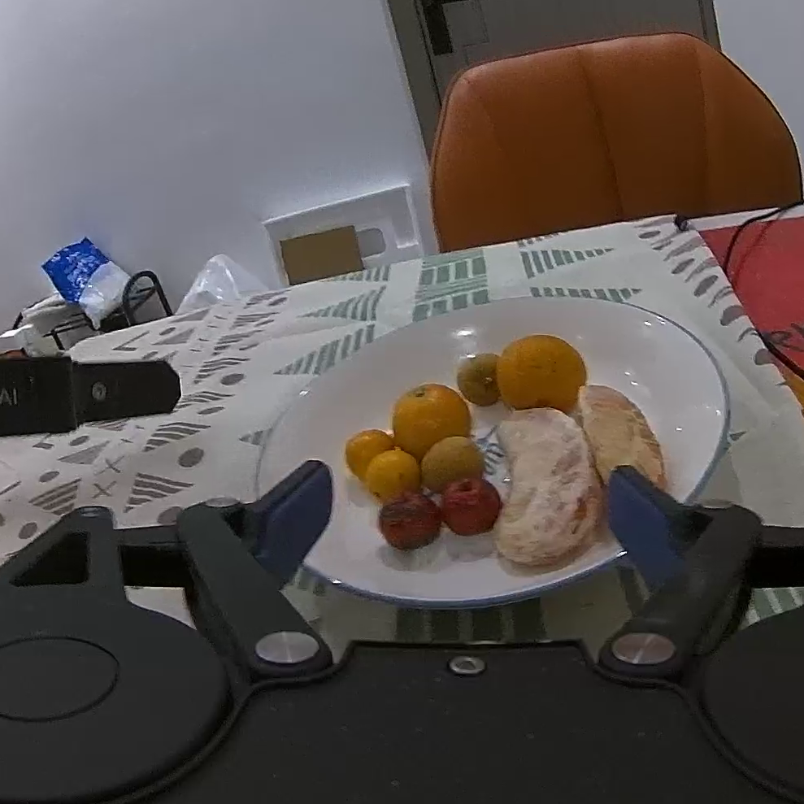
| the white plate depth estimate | 28.6 centimetres |
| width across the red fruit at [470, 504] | 2.4 centimetres |
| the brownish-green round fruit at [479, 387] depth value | 31.0 centimetres |
